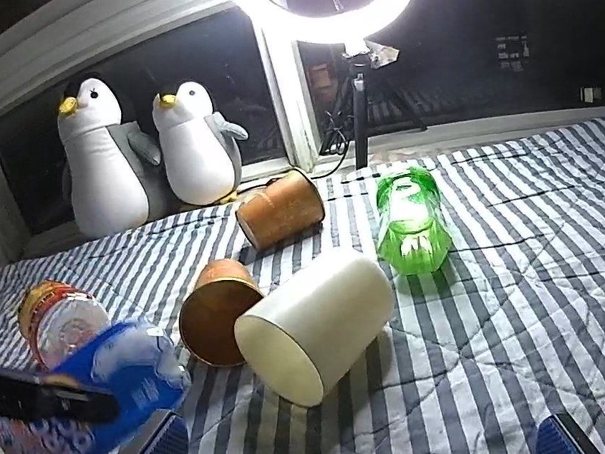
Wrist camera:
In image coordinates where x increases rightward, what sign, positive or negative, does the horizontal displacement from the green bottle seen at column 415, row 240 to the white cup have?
negative

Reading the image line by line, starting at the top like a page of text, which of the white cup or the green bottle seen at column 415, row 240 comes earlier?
the green bottle

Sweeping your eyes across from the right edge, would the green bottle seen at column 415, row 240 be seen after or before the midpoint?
before

